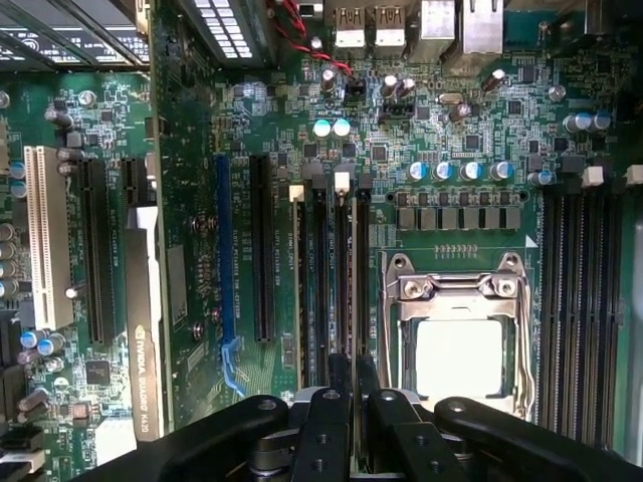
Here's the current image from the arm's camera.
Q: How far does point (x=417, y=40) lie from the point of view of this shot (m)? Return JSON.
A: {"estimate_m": 0.169}
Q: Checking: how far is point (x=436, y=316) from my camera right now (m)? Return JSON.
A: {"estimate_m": 0.193}
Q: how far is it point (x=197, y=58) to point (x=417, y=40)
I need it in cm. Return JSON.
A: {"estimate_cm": 9.3}
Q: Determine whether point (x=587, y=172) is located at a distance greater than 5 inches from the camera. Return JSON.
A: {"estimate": true}
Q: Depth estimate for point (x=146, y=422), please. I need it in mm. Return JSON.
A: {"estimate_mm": 130}
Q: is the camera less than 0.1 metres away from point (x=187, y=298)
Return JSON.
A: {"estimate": false}
